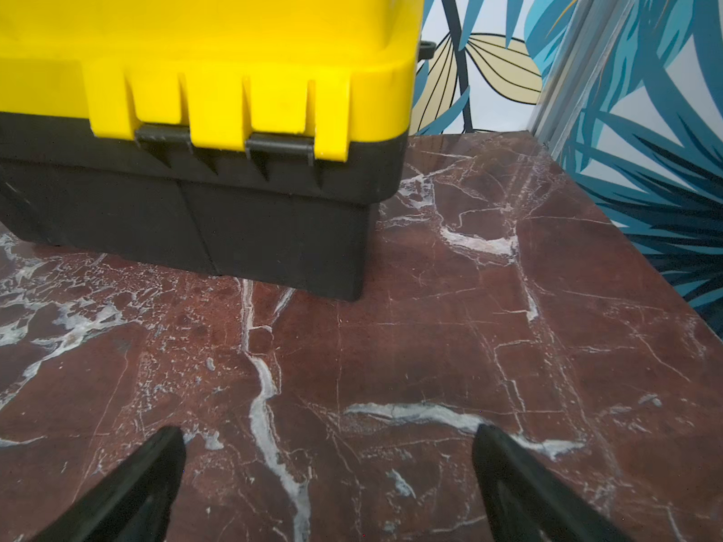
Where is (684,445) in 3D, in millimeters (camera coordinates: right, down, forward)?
(175, 89, 189)

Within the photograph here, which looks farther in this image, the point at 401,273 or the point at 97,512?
the point at 401,273

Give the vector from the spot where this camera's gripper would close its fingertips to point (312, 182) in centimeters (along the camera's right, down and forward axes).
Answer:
(-1.2, -8.7, 4.2)

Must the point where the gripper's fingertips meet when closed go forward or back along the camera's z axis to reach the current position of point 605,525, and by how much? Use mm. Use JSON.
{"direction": "back", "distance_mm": 30}

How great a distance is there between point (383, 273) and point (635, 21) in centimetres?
35.8

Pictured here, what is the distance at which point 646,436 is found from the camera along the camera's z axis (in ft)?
0.625

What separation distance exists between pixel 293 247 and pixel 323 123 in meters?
0.095

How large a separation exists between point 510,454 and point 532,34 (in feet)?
1.478

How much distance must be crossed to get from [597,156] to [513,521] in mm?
428

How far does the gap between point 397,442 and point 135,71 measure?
21.2 centimetres

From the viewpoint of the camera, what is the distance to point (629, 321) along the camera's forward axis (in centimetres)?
24.0

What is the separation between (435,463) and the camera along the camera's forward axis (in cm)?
17.3

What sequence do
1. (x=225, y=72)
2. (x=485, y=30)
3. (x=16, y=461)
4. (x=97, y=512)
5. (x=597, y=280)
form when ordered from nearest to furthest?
(x=97, y=512)
(x=225, y=72)
(x=16, y=461)
(x=597, y=280)
(x=485, y=30)

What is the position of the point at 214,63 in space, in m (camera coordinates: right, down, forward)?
(-0.057, -0.074, 0.110)

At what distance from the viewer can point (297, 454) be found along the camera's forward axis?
0.169 metres

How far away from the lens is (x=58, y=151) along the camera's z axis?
0.492 feet

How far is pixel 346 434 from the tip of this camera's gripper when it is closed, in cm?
9.1

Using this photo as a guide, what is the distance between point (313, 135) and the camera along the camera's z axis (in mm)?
119

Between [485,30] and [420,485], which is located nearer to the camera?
[420,485]

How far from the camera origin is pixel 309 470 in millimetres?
164

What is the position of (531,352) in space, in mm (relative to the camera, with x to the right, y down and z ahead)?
(112, 51, 219)

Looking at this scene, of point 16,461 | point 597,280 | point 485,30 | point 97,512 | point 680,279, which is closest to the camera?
point 97,512

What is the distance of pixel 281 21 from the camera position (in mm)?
107

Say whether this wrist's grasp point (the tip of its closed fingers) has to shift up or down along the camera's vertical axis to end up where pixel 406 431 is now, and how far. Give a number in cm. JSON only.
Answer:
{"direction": "down", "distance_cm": 3.7}

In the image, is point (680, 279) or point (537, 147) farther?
point (537, 147)

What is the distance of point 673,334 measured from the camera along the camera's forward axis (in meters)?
0.234

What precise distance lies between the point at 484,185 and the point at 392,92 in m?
0.256
